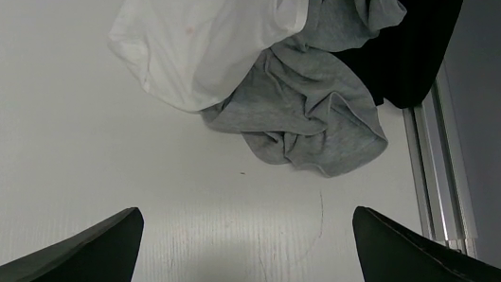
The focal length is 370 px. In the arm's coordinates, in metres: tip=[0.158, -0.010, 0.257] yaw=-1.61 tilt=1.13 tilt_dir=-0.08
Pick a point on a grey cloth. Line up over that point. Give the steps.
Grey cloth: pixel (301, 110)
Going straight down, the gripper lands at: (231, 249)
Gap right in the picture ~ 0.077 m
Gap up in the picture ~ 0.152 m
Picture right, in the arm's axes = (cos(yaw), sin(yaw)) = (cos(-1.61), sin(-1.61)) = (-0.039, -0.999)
Picture up, in the arm's axes = (-sin(yaw), cos(yaw)) = (0.999, -0.039)
Move = gap right * picture right + gap up * picture up = 0.077 * (-0.039, -0.999) + 0.152 * (0.999, -0.039) = (0.149, -0.083) m
New position = tip + move = (0.158, -0.010) + (0.149, -0.083) = (0.307, -0.093) m
Distance to move = sqrt(0.149**2 + (-0.083)**2) = 0.171 m
Lined up before moving (within 0.02 m)? 0.171 >= 0.02, so no
